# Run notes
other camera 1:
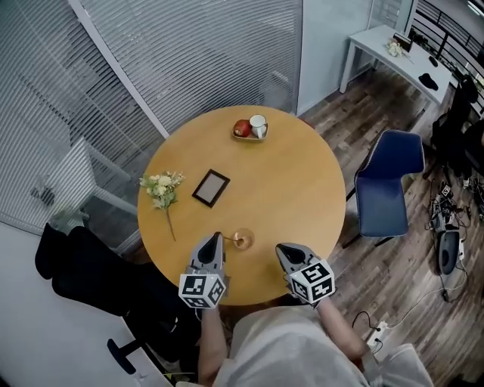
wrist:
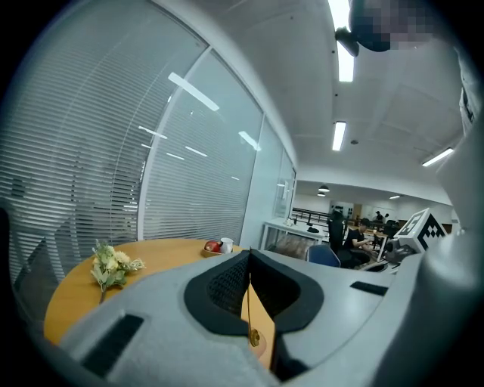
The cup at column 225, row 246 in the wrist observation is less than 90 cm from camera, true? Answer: Yep
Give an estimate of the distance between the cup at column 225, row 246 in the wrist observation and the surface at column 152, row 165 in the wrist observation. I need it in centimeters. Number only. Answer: 62.1
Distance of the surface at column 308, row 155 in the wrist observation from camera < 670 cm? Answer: Yep
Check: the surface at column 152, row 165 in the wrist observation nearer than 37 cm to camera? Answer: Nope
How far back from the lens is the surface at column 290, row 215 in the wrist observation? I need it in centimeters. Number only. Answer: 404.2
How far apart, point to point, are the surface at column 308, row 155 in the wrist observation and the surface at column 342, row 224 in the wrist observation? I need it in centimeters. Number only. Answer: 336.4
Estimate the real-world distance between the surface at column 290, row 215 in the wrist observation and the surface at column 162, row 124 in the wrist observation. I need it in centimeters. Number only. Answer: 431.6
